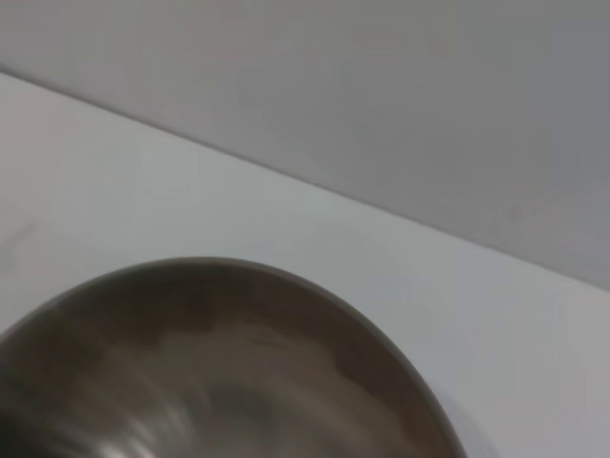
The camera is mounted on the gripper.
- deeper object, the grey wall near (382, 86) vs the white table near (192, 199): white table
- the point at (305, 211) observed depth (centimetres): 43.1
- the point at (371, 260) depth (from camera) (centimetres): 39.8
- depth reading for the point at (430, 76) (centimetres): 33.5
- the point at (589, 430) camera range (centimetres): 31.5
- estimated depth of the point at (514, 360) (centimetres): 34.5
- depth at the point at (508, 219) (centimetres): 37.8
